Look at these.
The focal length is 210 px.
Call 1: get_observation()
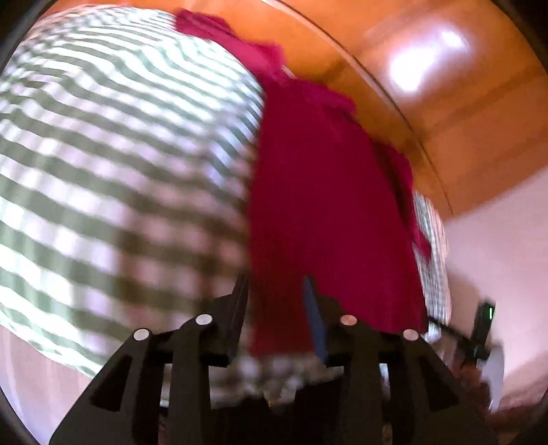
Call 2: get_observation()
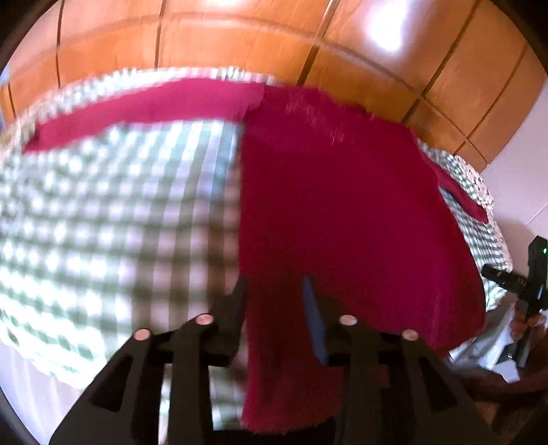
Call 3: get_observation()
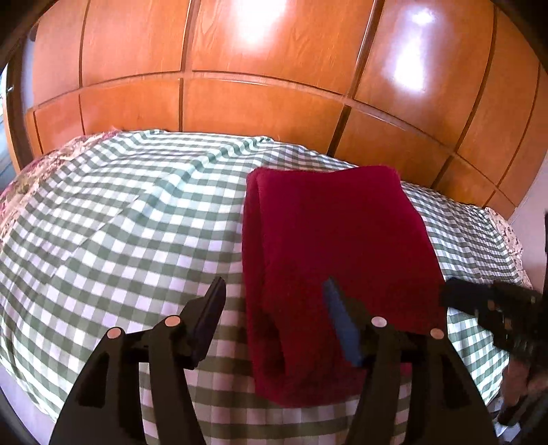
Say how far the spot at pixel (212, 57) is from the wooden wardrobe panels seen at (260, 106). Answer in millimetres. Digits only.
167
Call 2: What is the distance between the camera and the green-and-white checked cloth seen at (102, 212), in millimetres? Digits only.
144
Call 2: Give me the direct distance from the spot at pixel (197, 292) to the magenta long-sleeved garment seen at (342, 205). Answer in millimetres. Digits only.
166
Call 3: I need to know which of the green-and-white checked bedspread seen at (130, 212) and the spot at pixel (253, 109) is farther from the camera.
spot at pixel (253, 109)
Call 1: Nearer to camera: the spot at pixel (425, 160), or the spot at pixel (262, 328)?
spot at pixel (262, 328)
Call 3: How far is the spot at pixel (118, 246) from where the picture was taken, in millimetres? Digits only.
189
